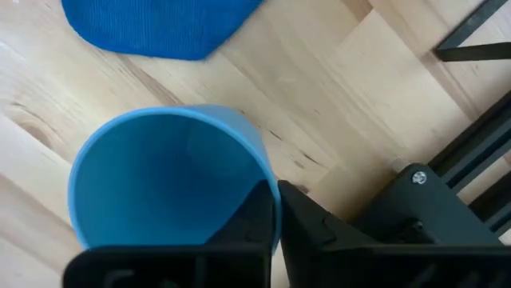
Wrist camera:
### Judged from the camera's view, is the sentence 'the blue cup is not on the gripper's right' true or false?
a. false b. true
b. true

### Dragging the blue cup to the left in the image: away from the centre or toward the centre?
a. away from the centre b. toward the centre
a. away from the centre

